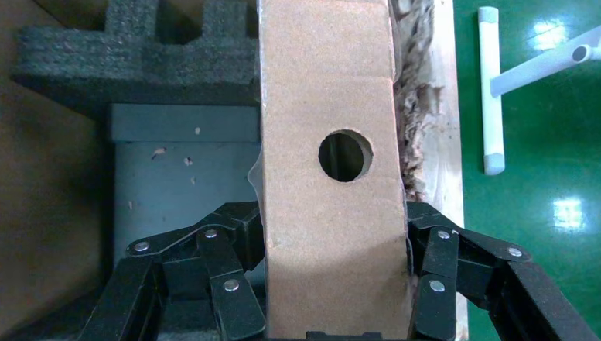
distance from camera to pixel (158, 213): 34 cm
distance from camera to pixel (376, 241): 12 cm
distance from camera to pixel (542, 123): 41 cm
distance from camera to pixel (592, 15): 42 cm
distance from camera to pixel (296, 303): 11 cm
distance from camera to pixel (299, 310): 11 cm
